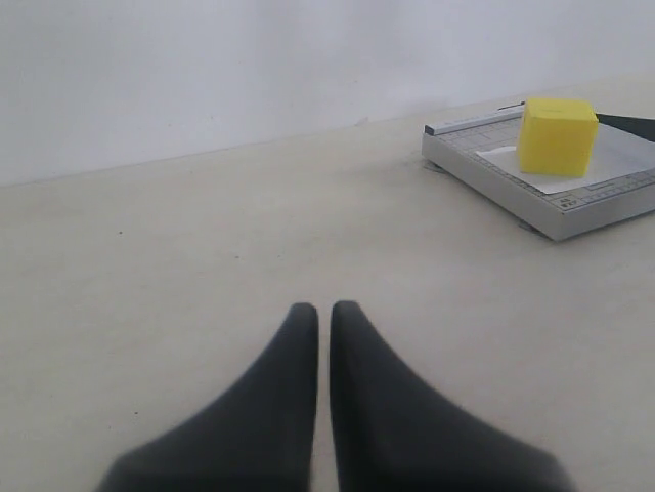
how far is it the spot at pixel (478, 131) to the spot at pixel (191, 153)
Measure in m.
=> 0.374 m
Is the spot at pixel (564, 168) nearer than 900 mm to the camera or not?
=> yes
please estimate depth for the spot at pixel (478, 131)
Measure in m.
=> 0.609 m
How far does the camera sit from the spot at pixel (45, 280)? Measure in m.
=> 0.437 m
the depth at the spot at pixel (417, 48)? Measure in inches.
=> 28.2 in
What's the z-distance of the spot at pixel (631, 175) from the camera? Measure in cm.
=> 50.3 cm
